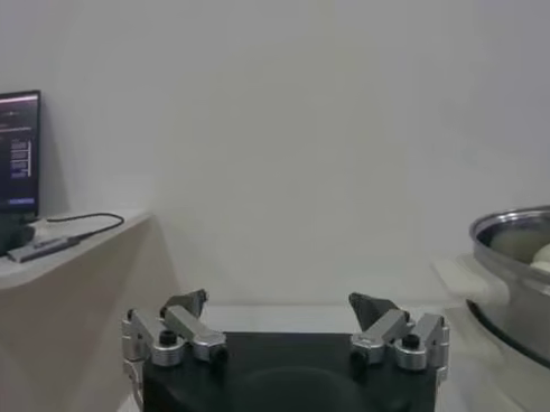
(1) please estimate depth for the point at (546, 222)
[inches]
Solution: Depth: 17.1 in.
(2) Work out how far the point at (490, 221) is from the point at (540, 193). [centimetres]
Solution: It comes to 29.5 cm.
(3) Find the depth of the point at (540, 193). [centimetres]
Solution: 63.3 cm.
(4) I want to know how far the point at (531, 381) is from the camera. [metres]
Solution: 0.297 m, roughly.
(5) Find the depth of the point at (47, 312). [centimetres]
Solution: Close to 80.9 cm.
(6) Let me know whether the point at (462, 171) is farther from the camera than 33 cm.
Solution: yes
